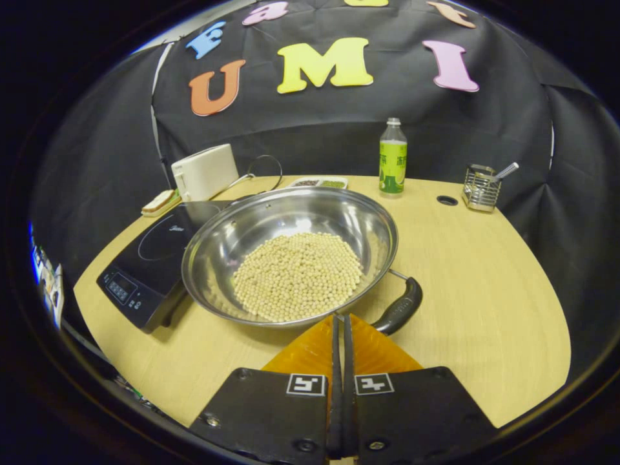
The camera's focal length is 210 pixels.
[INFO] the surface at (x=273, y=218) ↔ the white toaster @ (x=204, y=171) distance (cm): 38
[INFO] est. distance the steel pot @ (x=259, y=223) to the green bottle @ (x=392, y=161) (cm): 32
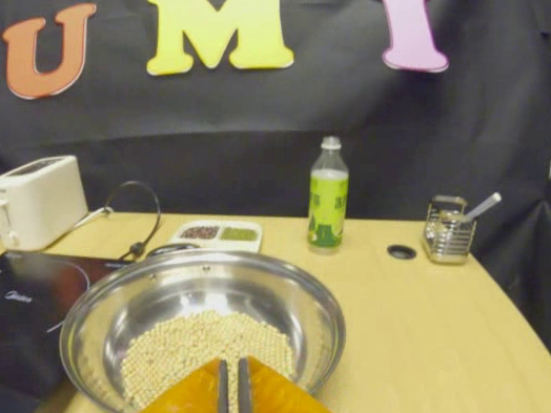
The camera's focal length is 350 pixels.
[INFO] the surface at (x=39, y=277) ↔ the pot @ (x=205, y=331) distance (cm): 26
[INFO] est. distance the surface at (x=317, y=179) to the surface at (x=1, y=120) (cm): 92
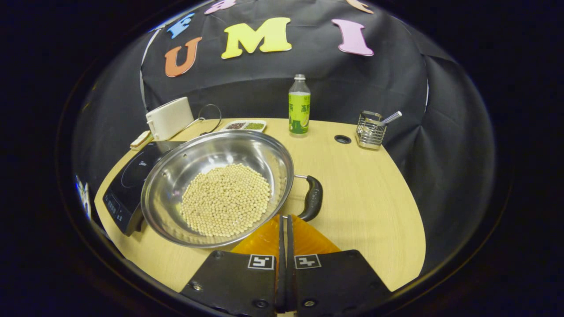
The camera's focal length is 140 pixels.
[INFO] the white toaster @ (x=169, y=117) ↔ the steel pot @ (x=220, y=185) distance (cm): 48
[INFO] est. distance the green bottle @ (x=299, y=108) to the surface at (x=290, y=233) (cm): 36
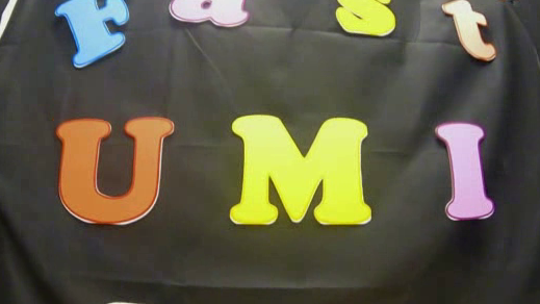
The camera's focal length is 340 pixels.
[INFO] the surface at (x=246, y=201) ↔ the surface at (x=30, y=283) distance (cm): 61
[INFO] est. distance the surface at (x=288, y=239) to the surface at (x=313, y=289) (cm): 15
